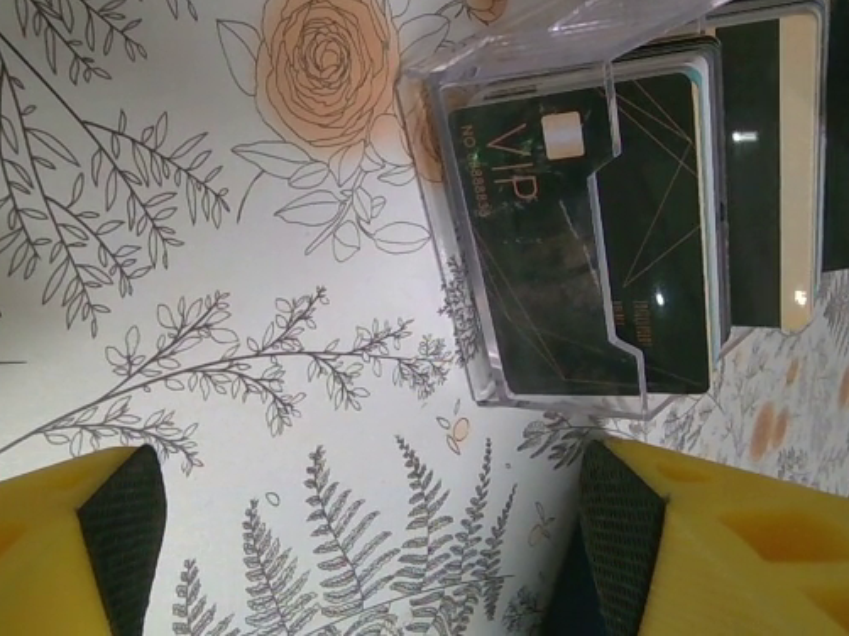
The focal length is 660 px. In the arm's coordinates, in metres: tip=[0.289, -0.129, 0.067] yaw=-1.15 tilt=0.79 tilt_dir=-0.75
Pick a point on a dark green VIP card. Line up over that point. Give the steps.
Dark green VIP card: at (607, 247)
Going straight down, the gripper lands at: (186, 369)
Gap right in the picture: about 0.084 m
Gap up in the picture: about 0.019 m
Picture right, in the arm's axes = (cos(yaw), sin(yaw)) = (cos(-1.15), sin(-1.15)) = (0.408, -0.913)
Picture up, in the arm's axes = (-sin(yaw), cos(yaw)) = (0.913, 0.408)
Move = gap right * picture right + gap up * picture up = 0.084 * (0.408, -0.913) + 0.019 * (0.913, 0.408) = (0.052, -0.069) m
New position = tip + move = (0.289, -0.129) + (0.052, -0.069) = (0.341, -0.198) m
Distance to move = sqrt(0.052^2 + (-0.069)^2) = 0.086 m
Lined up already (within 0.02 m)? 0.086 >= 0.02, so no
